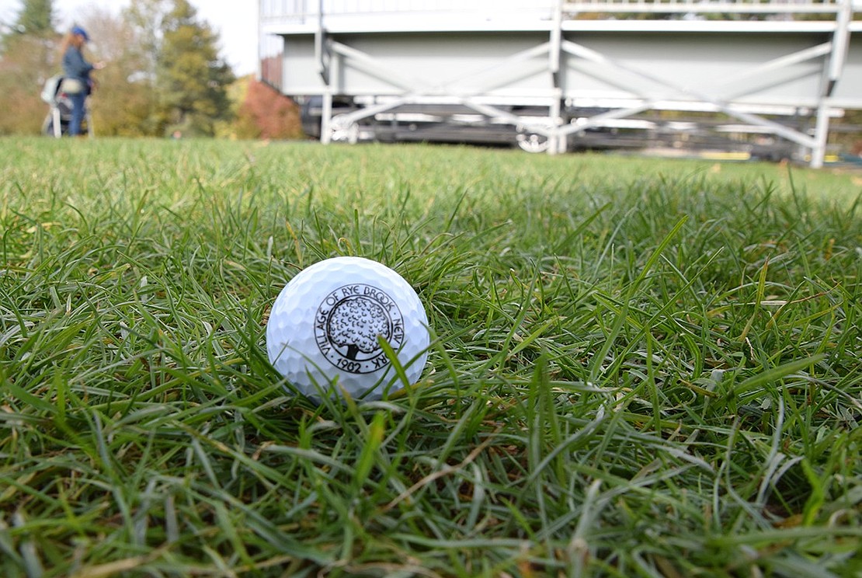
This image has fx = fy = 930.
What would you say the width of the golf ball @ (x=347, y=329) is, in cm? 4.3
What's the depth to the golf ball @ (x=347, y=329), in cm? 24.6
